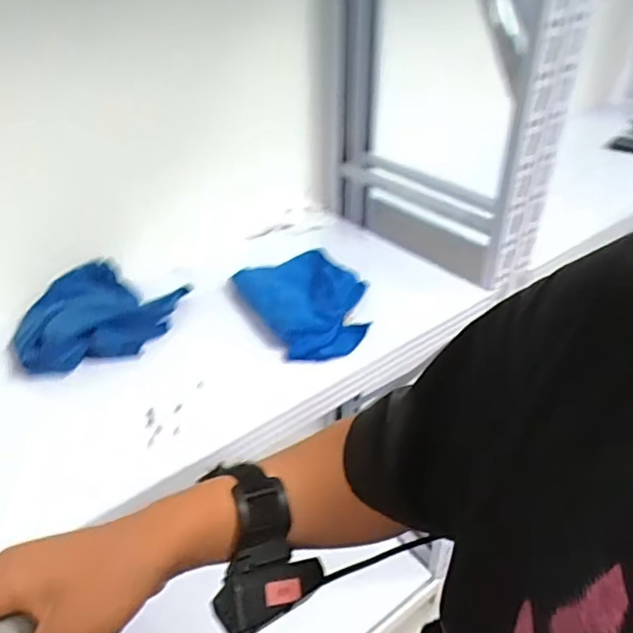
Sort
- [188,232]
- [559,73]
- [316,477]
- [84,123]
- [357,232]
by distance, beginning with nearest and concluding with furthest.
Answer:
[316,477]
[559,73]
[84,123]
[357,232]
[188,232]

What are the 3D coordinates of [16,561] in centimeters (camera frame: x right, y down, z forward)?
(-15.6, 12.7, 29.7)

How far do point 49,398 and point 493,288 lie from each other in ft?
2.183

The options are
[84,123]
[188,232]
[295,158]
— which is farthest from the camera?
[188,232]

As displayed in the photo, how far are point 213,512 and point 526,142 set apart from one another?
652 mm

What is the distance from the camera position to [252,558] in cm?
35.4

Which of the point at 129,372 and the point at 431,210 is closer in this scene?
the point at 129,372

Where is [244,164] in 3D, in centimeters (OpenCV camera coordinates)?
(-13.8, -29.1, 110.4)

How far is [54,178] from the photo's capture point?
1050mm

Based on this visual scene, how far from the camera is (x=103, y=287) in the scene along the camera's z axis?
827mm

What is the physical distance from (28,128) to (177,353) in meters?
0.428

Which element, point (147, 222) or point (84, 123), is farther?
point (147, 222)

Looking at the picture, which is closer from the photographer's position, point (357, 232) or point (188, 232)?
point (357, 232)

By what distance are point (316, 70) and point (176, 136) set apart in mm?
263

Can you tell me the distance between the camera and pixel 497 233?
849 millimetres

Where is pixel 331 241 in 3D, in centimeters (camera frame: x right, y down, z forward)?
(2.7, -14.0, 108.1)

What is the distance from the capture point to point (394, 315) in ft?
2.725

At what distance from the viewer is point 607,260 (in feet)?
0.899

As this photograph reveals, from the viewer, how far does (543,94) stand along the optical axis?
2.484 feet

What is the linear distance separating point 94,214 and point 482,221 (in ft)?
2.507

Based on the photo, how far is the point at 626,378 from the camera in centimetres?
23.6

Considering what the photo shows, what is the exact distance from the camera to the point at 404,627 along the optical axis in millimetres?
1287

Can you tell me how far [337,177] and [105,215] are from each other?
48.7cm
